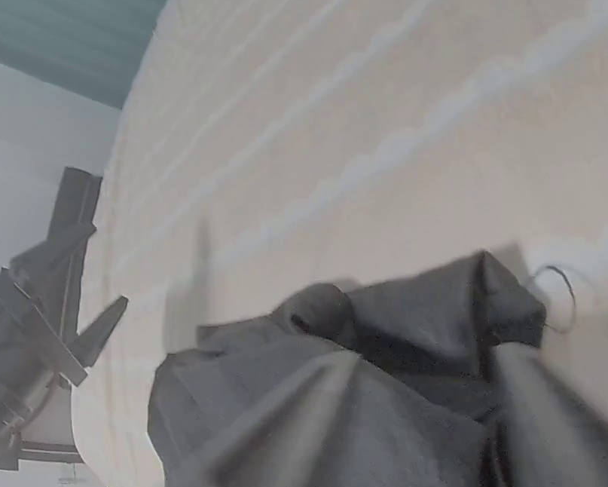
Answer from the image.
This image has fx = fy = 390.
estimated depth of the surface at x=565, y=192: 10.6cm.
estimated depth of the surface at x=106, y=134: 236.4cm.
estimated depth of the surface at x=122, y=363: 54.1cm.
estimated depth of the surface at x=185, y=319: 36.2cm.
